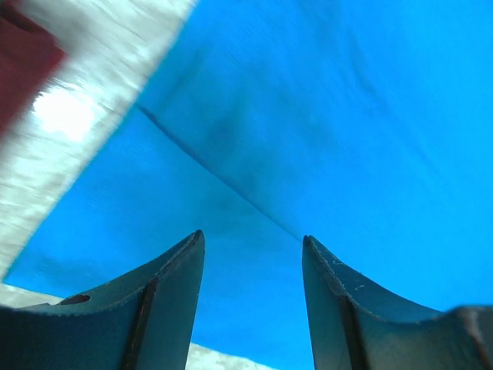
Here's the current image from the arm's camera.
How much approach distance remains between the fingertips and the blue cloth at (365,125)? Roughly is fine. Say it as you would aloud.
Answer: Ten centimetres
hand lined up w/ the blue cloth to within 5 centimetres? Yes or no?
Answer: No
